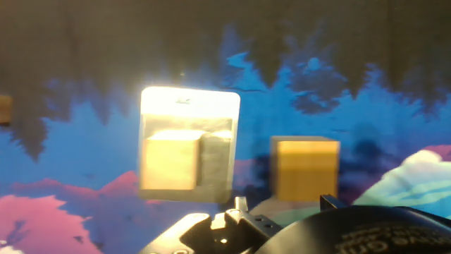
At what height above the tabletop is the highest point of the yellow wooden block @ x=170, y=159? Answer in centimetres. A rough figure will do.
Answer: roughly 7 cm
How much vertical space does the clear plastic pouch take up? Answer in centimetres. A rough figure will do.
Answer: roughly 7 cm
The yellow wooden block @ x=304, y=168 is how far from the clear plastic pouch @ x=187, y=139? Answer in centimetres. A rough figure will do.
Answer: roughly 12 cm
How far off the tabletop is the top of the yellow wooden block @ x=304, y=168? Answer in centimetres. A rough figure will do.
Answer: roughly 6 cm
